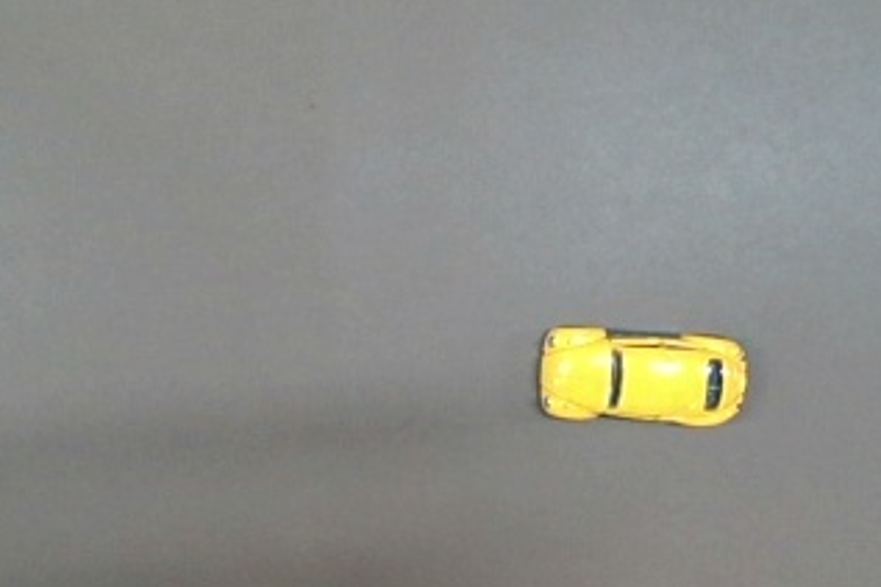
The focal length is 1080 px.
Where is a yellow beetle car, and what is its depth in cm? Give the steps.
Pixel: (598, 371)
Endpoints: (540, 371), (745, 380)
Size in pixels = √((745 − 540)² + (380 − 371)²) = 205 px
True size ≈ 10.3 cm
Distance = focal length × true size / size in pixels = 1080 × 10.3 / 205 = 54.3 cm
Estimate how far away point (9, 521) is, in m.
0.585
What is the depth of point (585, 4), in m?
0.539
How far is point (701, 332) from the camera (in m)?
0.565
